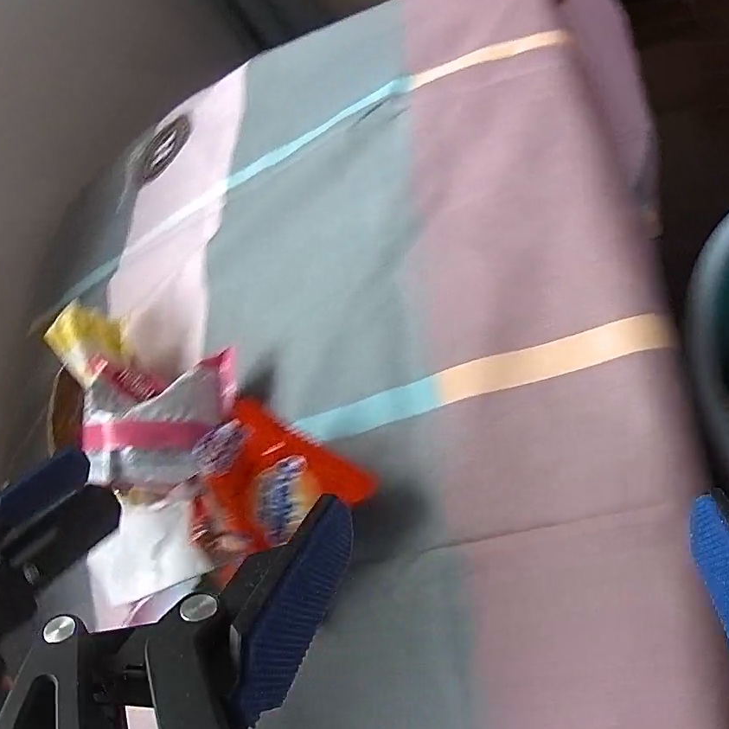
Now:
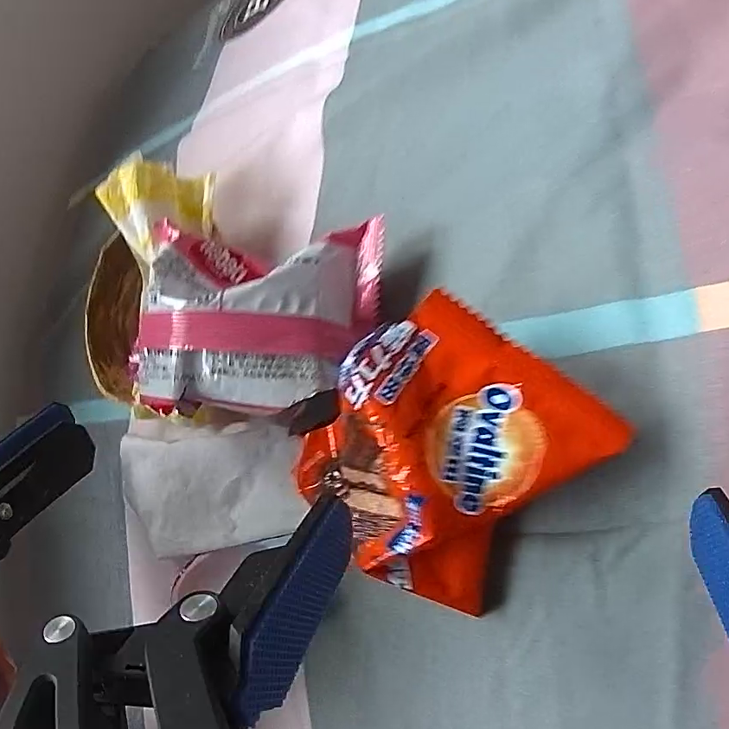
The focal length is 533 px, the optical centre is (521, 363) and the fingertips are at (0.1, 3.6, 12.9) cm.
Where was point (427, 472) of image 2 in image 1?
[247, 519]
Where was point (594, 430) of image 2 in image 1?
[352, 485]
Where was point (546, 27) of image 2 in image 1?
[354, 166]
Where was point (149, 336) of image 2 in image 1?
[89, 442]
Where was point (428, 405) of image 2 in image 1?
[247, 474]
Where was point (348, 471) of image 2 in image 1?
[219, 525]
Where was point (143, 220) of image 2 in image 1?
[82, 353]
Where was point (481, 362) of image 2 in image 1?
[276, 444]
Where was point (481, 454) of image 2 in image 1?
[280, 506]
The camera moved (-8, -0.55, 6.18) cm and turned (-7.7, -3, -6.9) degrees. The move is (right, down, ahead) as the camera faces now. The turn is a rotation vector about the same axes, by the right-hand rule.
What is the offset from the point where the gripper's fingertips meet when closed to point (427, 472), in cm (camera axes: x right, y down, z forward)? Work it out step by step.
In image 1: (247, 519)
Lens distortion: too large to triangulate
Depth by eye ≈ 13.8 cm
Right of the camera = (x − centre x) × depth / focal length = (427 − 521) × 13.8 / 533 = -2.4 cm
Down from the camera = (y − centre y) × depth / focal length = (472 − 363) × 13.8 / 533 = 2.8 cm
From the fingertips = (right, down, depth) − fingertips = (-2.4, 2.8, 13.8) − (0.1, 3.6, 12.9) = (-2.5, -0.8, 0.9) cm
Between the fingers? maybe
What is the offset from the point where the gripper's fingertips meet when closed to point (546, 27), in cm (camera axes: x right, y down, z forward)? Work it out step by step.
In image 1: (354, 166)
Lens distortion: too large to triangulate
Depth by eye ≈ 21.4 cm
Right of the camera ≈ 1.2 cm
Down from the camera ≈ -15.8 cm
From the fingertips = (right, down, depth) − fingertips = (1.2, -15.8, 21.4) − (0.1, 3.6, 12.9) = (1.1, -19.4, 8.5) cm
Between the fingers? no
